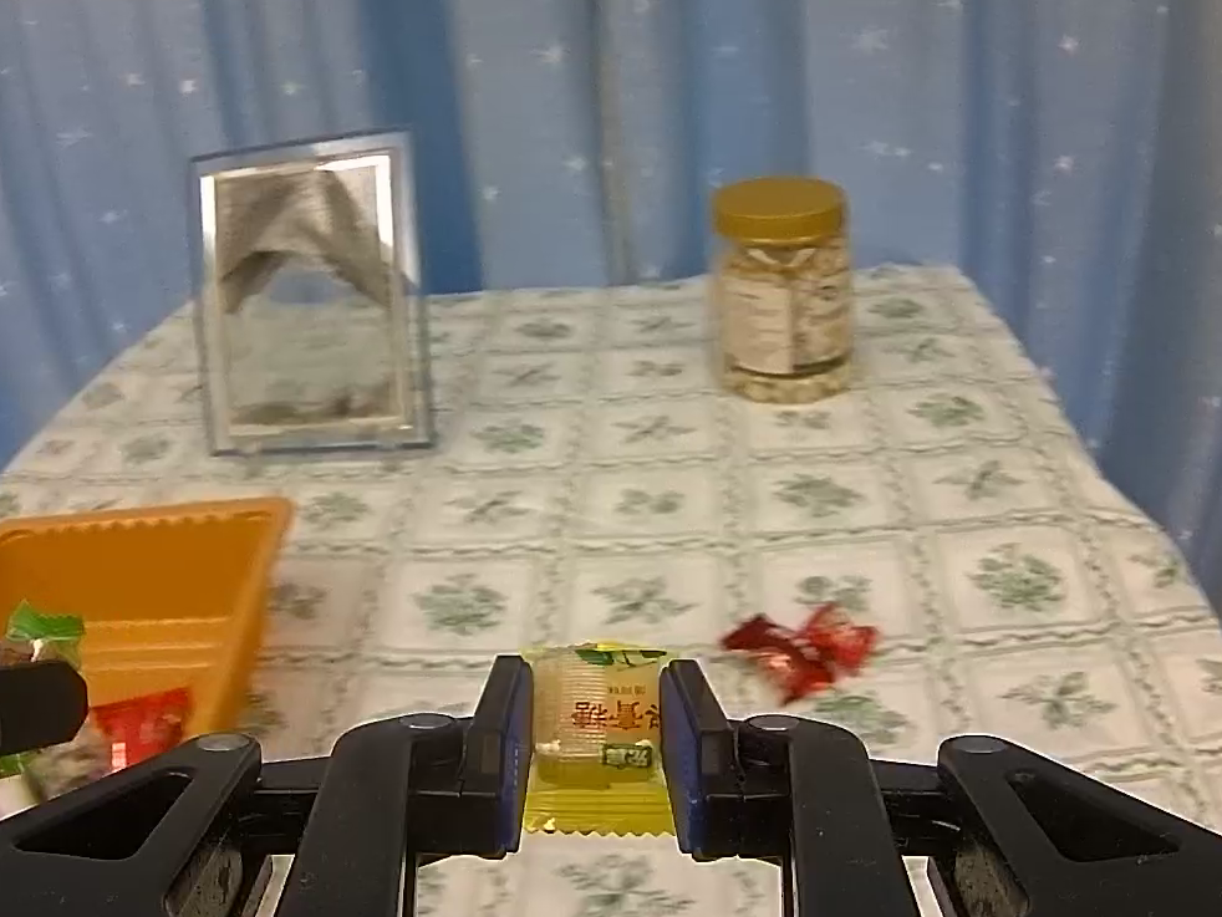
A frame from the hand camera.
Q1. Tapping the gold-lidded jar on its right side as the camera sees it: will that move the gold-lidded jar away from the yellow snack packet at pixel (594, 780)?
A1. no

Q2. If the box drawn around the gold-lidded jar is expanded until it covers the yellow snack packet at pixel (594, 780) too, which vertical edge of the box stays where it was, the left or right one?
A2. right

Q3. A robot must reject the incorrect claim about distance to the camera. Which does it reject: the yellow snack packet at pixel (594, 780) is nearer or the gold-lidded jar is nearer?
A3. the gold-lidded jar is nearer

